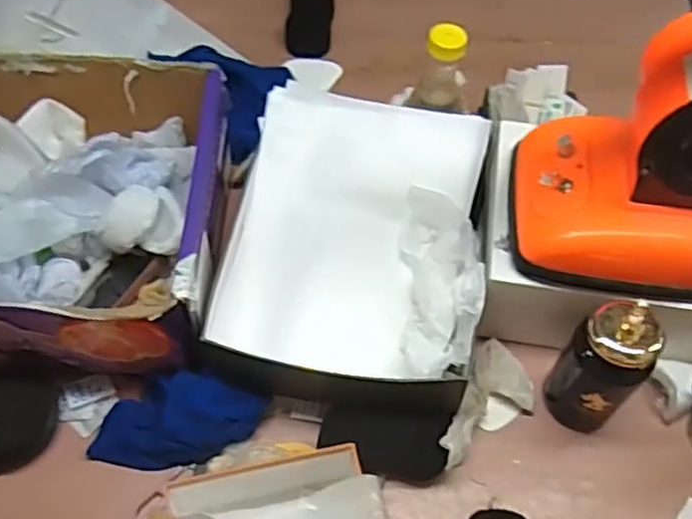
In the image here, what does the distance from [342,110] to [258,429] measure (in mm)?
362

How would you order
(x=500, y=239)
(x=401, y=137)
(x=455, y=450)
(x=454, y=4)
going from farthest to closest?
(x=454, y=4), (x=401, y=137), (x=500, y=239), (x=455, y=450)

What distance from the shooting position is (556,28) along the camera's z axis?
1106 millimetres

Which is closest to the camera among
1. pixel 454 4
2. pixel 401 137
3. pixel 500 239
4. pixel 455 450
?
pixel 455 450

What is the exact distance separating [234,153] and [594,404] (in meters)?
0.50

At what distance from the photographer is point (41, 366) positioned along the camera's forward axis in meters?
0.70

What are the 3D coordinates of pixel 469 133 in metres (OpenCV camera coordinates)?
(0.134, -0.132, 0.777)

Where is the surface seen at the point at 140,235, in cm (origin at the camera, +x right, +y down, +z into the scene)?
(-21.0, -2.2, 74.4)

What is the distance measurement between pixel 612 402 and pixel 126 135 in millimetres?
618

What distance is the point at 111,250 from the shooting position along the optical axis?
0.78m

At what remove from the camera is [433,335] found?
682 mm

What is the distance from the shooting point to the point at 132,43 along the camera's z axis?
3.387 feet

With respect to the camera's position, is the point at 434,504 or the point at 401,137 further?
the point at 401,137

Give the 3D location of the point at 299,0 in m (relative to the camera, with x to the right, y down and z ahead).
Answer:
(-0.066, -0.367, 1.076)

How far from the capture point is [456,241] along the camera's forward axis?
72.3cm

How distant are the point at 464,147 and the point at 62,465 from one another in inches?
20.72

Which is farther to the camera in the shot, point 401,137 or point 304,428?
point 401,137

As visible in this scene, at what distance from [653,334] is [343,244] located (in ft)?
1.07

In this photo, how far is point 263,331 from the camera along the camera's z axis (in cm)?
72.0

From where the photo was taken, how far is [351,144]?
795 mm

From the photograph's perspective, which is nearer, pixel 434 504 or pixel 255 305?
pixel 434 504

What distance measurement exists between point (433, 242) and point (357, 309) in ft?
0.35

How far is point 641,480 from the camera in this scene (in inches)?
27.30
